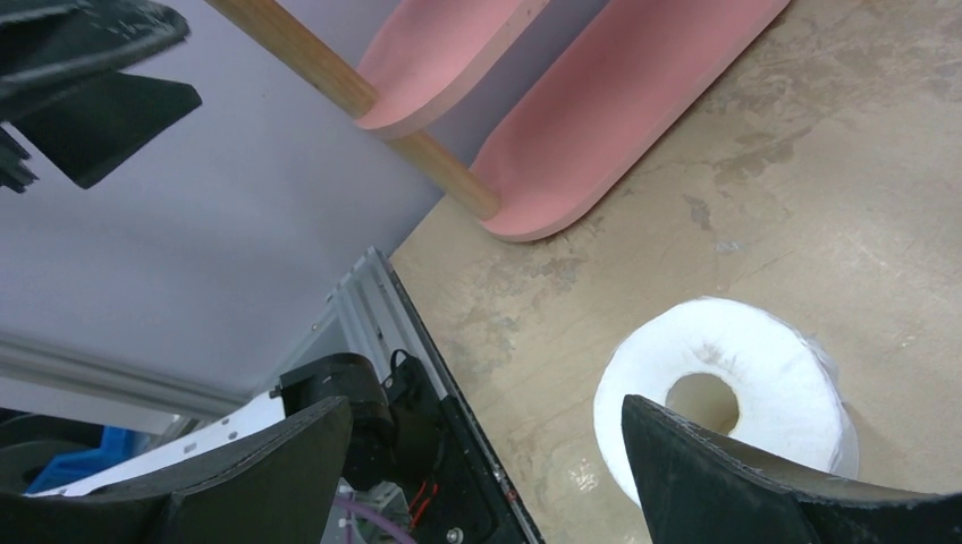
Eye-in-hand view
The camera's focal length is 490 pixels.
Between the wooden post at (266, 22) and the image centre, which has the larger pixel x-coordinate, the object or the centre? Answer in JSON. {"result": "the centre"}
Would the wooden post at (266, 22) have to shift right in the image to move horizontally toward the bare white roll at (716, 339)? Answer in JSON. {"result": "yes"}
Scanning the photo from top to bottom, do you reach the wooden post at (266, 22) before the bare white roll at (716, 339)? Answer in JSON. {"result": "yes"}
